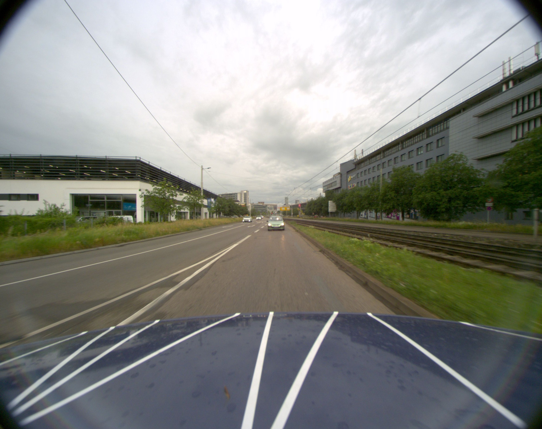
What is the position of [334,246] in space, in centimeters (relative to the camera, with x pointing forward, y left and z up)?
(747, -245, -115)

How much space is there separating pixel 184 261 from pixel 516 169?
2908 cm

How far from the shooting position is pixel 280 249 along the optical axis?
8.93 meters

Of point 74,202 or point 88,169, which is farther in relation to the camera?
point 88,169

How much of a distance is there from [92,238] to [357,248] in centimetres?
1452

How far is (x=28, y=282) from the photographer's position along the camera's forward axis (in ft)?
18.6

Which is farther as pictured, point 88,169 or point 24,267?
point 88,169

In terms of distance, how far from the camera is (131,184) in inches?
1398

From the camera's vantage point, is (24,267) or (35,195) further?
(35,195)

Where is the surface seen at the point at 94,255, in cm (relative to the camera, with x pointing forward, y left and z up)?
(985, 920, -198)

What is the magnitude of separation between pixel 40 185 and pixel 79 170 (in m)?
8.95

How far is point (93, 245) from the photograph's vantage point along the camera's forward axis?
10899mm

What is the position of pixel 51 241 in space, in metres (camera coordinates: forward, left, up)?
(9.62, 11.16, -1.24)

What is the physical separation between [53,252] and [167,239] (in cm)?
734

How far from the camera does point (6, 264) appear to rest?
7.82 meters

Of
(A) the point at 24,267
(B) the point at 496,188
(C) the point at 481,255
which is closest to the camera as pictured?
(C) the point at 481,255

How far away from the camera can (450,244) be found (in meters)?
10.6

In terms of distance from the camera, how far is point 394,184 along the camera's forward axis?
34.2m

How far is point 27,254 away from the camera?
8565 mm

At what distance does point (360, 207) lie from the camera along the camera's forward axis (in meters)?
44.9

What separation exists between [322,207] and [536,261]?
66044 mm

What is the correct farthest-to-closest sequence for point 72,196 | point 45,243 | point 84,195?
point 84,195
point 72,196
point 45,243

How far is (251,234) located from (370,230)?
38.5ft
